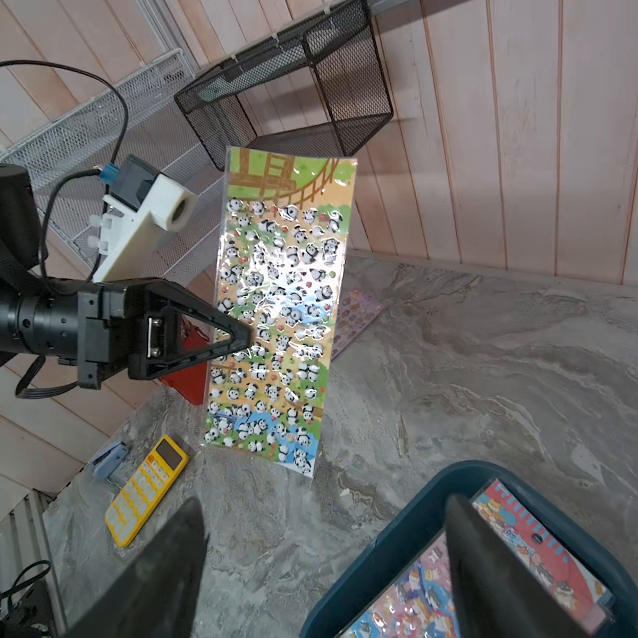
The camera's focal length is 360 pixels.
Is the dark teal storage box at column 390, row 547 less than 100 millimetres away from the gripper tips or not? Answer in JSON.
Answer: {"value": false}
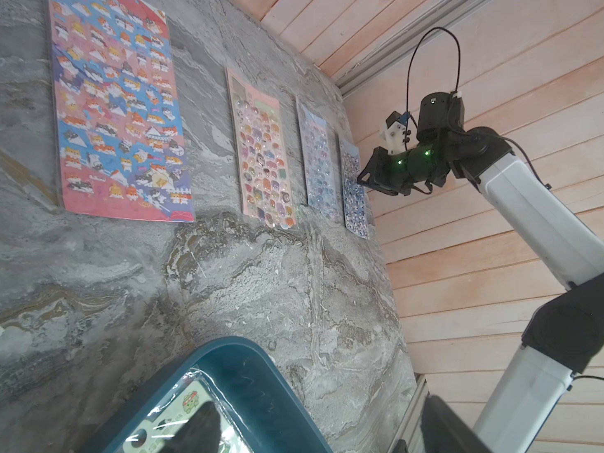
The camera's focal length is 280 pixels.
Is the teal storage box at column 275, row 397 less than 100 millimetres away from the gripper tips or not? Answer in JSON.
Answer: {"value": false}
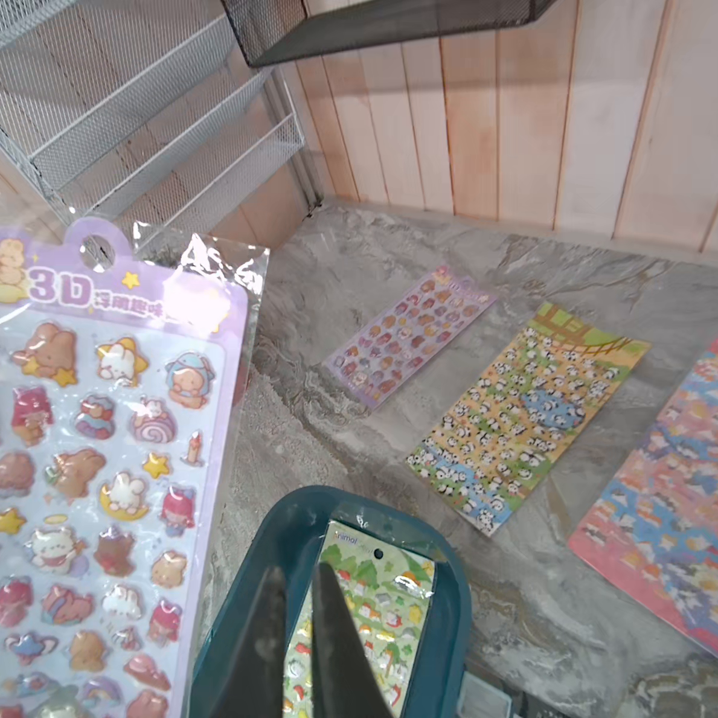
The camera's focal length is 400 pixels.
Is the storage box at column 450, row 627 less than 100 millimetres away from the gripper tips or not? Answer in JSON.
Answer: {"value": false}
